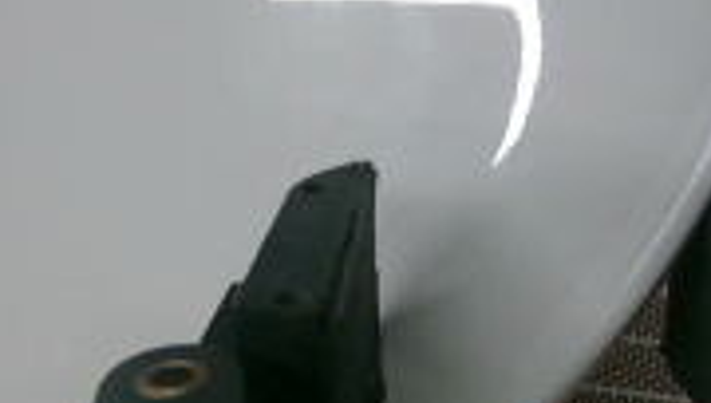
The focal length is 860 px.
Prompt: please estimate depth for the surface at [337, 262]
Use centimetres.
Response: 7.8

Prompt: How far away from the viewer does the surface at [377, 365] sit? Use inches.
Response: 3.6

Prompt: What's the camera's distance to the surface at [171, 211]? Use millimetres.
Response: 141

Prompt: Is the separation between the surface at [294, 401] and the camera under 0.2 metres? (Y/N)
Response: Y.

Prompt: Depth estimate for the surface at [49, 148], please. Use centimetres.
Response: 16.6

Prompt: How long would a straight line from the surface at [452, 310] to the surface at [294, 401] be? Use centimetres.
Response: 2.8

